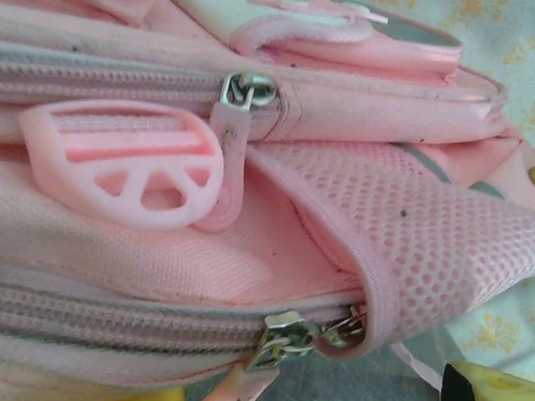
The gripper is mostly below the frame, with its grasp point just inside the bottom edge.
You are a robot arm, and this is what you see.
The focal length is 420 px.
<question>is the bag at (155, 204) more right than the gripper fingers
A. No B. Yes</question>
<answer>A</answer>
